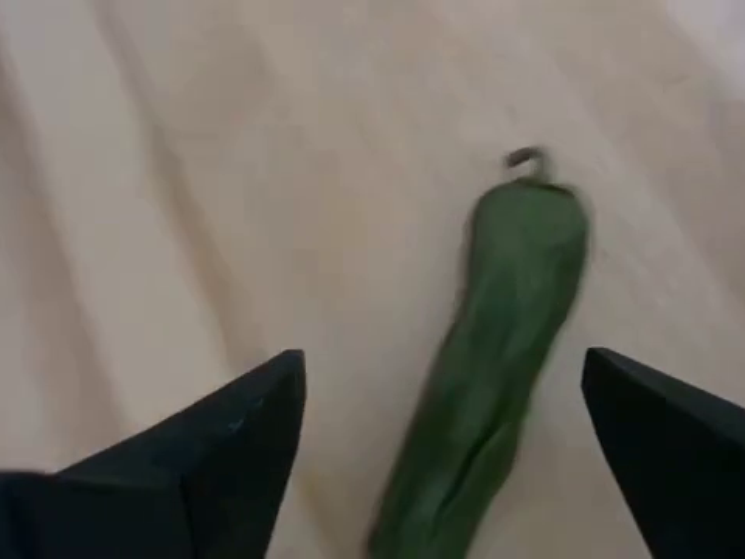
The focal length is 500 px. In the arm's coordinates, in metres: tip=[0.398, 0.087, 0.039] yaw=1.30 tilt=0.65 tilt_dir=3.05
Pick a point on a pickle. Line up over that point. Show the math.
Pickle: at (494, 350)
Where the gripper would land: (446, 376)
Gap right in the image ≈ 0.013 m
Gap up in the image ≈ 0.007 m
Image right, in the arm's axes = (cos(yaw), sin(yaw)) = (cos(1.30), sin(1.30)) = (0.267, 0.964)
Image up, in the arm's axes = (-sin(yaw), cos(yaw)) = (-0.964, 0.267)
Move = gap right · image right + gap up · image up = 0.013 · (0.267, 0.964) + 0.007 · (-0.964, 0.267) = (-0.003, 0.014) m
New position = tip + move = (0.398, 0.087) + (-0.003, 0.014) = (0.395, 0.101) m
Distance to move = √((-0.003)² + 0.014²) = 0.014 m
Already lined up (within 0.02 m)? 0.014 < 0.02, so yes
